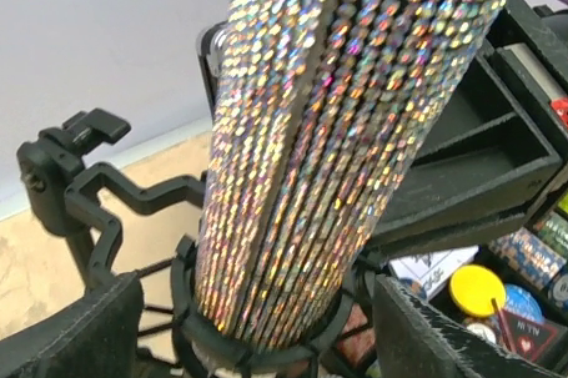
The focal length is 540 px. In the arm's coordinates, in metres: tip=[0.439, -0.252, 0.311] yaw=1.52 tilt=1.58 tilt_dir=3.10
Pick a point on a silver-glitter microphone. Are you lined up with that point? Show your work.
Silver-glitter microphone: at (315, 82)
Going straight down, the gripper lands at: (256, 287)
Error right in the image ~ 0.005 m
Error up in the image ~ -0.003 m
Image right, in the arm's axes = (cos(yaw), sin(yaw)) = (cos(1.52), sin(1.52)) = (0.051, 0.999)
Image up, in the arm's axes = (-sin(yaw), cos(yaw)) = (-0.999, 0.051)
Move = error right * image right + error up * image up = 0.005 * (0.051, 0.999) + (-0.003) * (-0.999, 0.051) = (0.003, 0.005) m
Goal = tip + move = (0.439, -0.252) + (0.003, 0.005) = (0.442, -0.247) m
Distance to move = sqrt(0.003**2 + 0.005**2) = 0.006 m
Lined up (within 0.02 m)? 0.006 < 0.02, so yes
